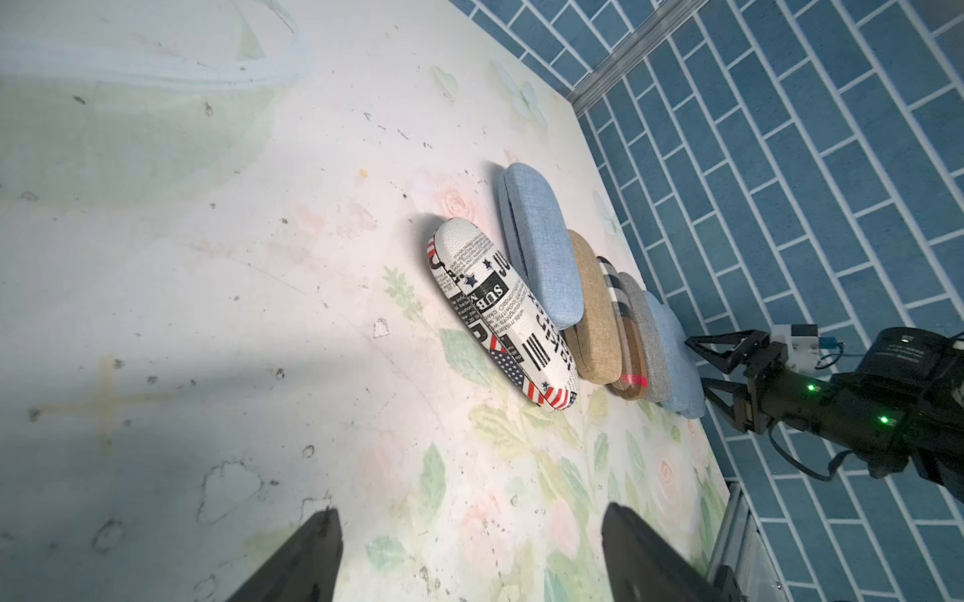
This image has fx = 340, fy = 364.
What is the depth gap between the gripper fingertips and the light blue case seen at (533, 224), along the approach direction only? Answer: 23.8 centimeters
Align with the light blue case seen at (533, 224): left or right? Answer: Right
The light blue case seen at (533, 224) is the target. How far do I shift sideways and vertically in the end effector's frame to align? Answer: Right 5.5 centimeters, up 2.6 centimeters
